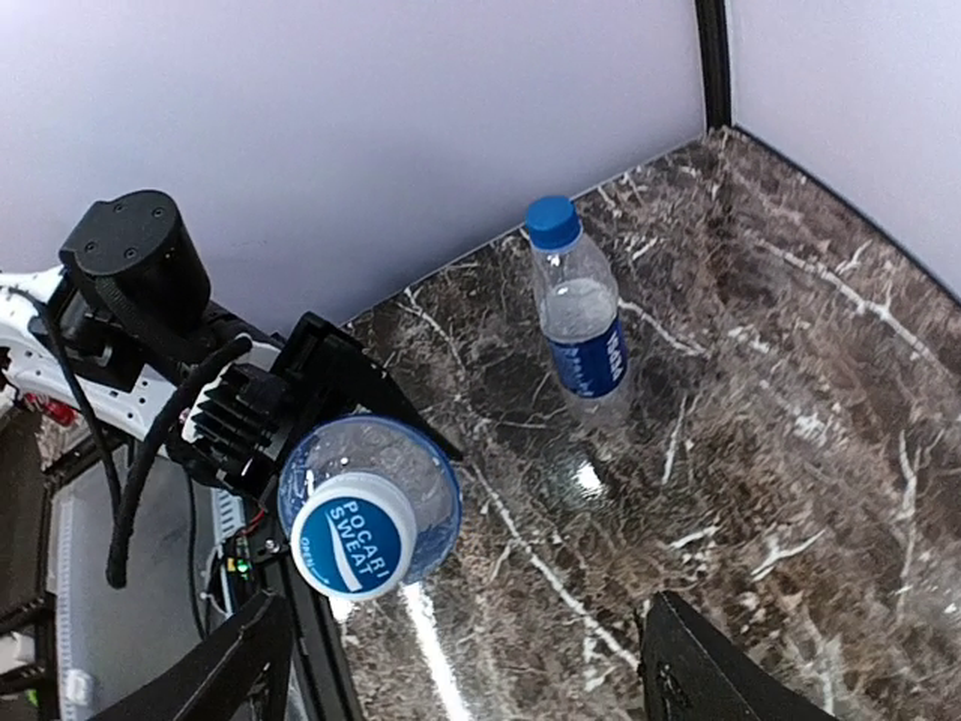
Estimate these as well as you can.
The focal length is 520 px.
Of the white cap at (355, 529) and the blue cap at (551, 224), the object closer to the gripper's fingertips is the white cap.
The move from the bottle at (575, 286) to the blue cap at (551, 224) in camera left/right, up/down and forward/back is 0.018 m left, 0.030 m up and 0.026 m back.
